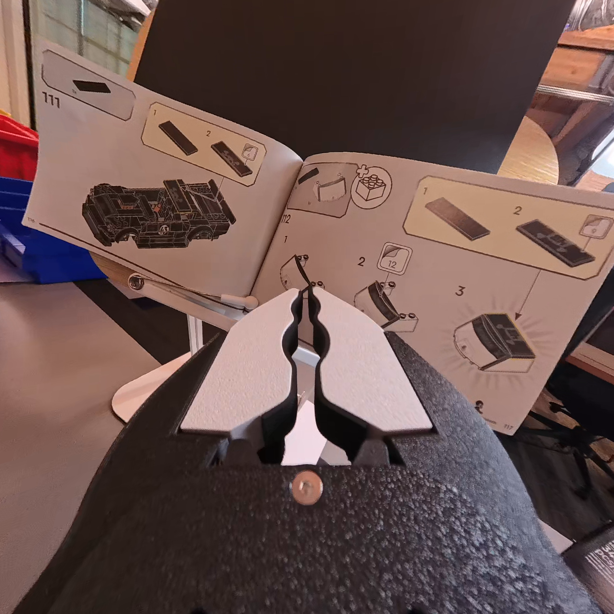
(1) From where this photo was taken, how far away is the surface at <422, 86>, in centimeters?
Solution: Close to 18.4 cm.
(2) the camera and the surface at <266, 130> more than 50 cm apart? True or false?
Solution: False
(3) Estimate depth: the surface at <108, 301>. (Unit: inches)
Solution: Depth: 16.3 in.
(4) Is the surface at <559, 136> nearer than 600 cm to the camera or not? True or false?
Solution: True
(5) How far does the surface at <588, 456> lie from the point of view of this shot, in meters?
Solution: Looks like 1.584 m.
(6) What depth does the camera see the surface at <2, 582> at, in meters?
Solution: That's 0.155 m.
